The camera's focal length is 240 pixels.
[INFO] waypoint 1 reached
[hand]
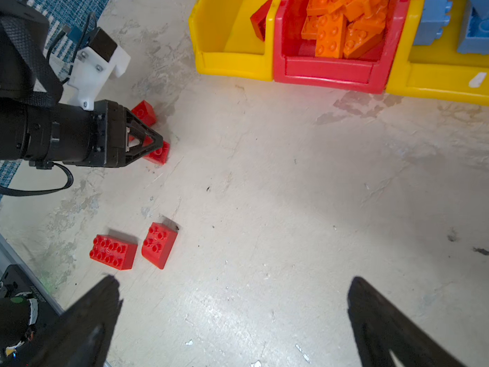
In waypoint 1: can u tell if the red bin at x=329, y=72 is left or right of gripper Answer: The red bin at x=329, y=72 is positioned to the gripper's right.
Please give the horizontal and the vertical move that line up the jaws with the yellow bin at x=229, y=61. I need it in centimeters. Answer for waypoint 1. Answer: To line the gripper up with the yellow bin at x=229, y=61, it should move 0.2 cm to the left and 5.9 cm up.
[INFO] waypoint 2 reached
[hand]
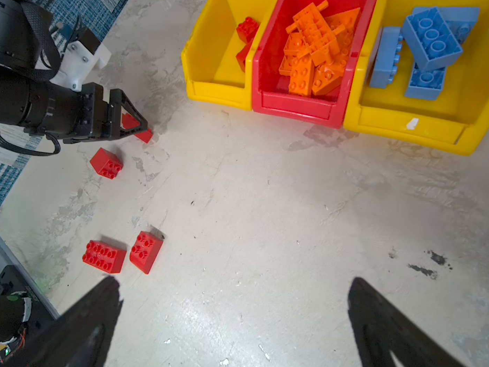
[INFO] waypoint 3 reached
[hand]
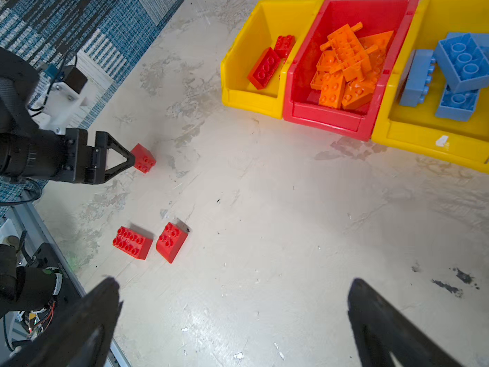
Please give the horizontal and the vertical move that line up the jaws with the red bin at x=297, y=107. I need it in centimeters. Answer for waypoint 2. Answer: Along its own axes, the gripper should go toward the red bin at x=297, y=107 by 8.6 cm to the right and 1.0 cm up.
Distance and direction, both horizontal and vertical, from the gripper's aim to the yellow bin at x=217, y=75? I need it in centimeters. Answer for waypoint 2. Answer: Depth aside, aligning with the yellow bin at x=217, y=75 needs a move of 2.3 cm to the left and 2.7 cm up.
